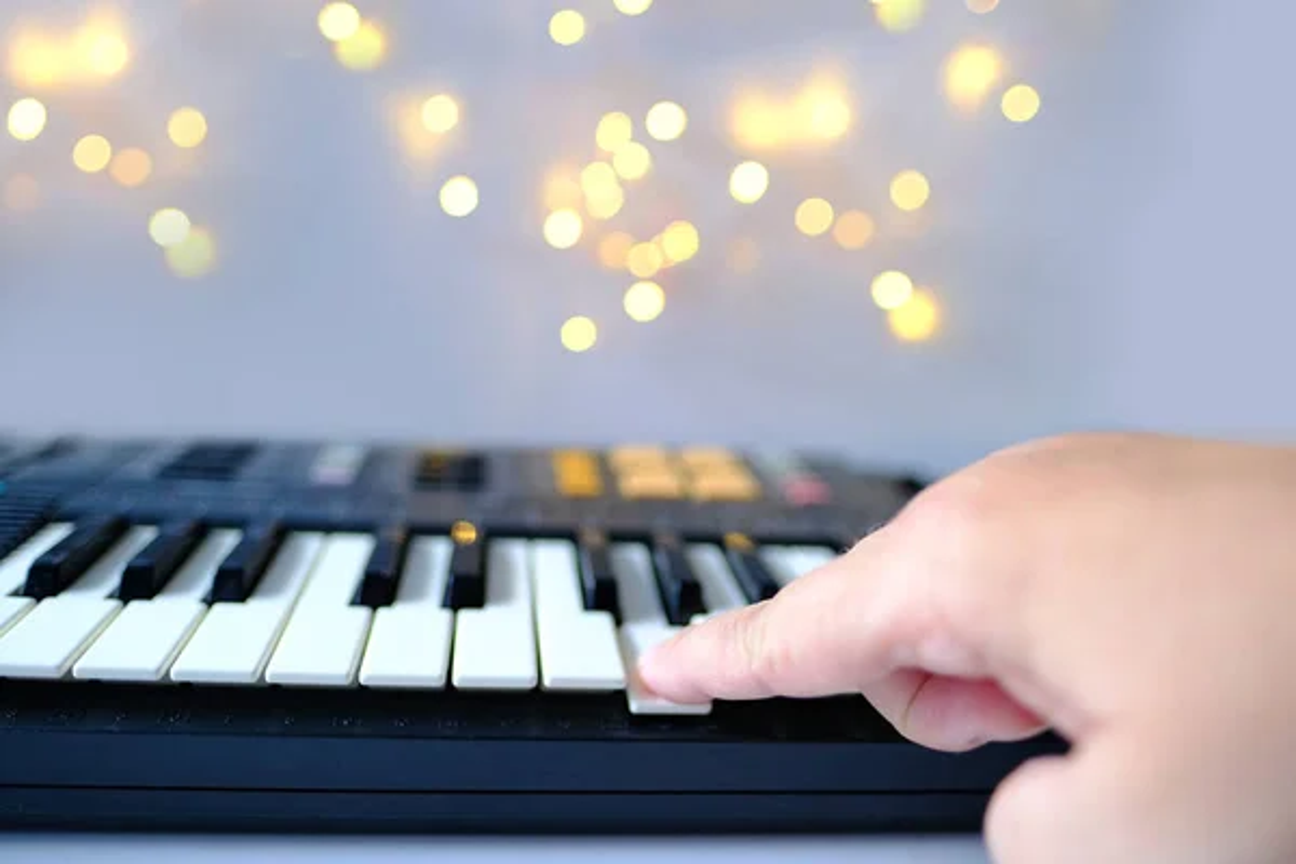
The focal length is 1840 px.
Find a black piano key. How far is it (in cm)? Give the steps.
Location: (72, 556)
Endpoints: (27, 595), (119, 517)
Span in pixels = √((119 - 27)² + (595 - 517)²) = 121 px
True span ≈ 2.9 cm
Depth = focal length × true span / span in pixels = 1840 × 2.9 / 121 = 44.1 cm
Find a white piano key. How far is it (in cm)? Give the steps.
Location: (327, 618)
Endpoints: (303, 683), (357, 534)
Span in pixels = √((357 - 303)² + (683 - 534)²) = 158 px
True span ≈ 3.6 cm
Depth = focal length × true span / span in pixels = 1840 × 3.6 / 158 = 41.9 cm
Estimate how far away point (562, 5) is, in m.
0.57
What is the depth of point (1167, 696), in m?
0.32
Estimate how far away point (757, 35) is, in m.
0.58
